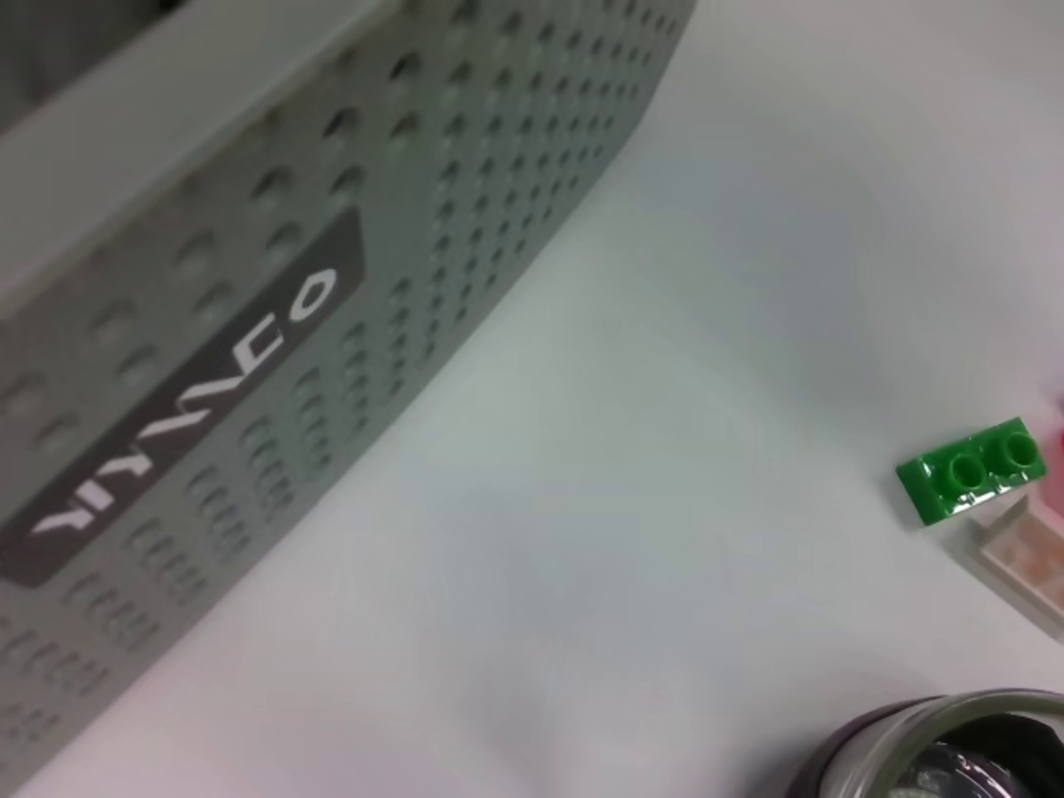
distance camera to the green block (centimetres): 23.6
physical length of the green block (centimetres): 3.2
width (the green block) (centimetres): 1.5
